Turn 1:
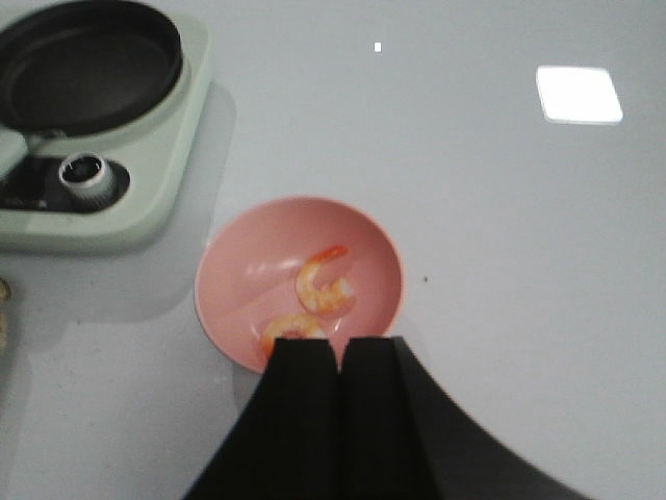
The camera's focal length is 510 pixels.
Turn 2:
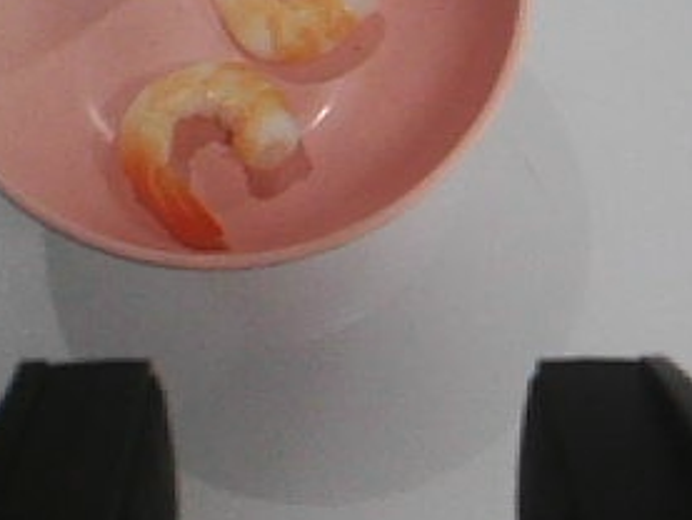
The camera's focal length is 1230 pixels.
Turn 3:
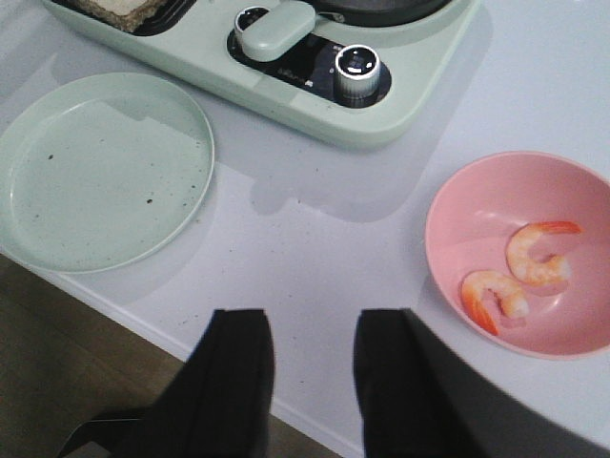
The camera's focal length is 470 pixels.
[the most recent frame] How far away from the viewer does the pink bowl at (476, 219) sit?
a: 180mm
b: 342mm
b
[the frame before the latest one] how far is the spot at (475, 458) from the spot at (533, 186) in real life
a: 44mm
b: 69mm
b
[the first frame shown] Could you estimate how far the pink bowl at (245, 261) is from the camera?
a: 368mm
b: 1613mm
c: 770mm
a
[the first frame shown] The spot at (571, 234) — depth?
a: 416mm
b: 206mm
a
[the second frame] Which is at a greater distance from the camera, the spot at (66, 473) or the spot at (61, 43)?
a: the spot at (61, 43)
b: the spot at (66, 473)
a
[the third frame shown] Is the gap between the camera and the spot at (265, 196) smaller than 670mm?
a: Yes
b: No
a
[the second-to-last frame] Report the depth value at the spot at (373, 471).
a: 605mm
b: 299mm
b
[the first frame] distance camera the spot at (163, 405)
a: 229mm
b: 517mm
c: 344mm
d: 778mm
c
